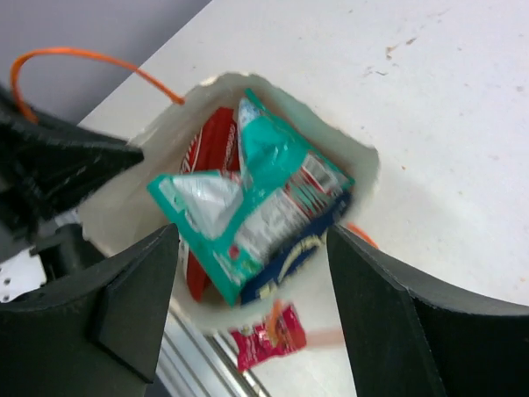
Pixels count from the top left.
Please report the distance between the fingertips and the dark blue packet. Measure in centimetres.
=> 15.0 cm
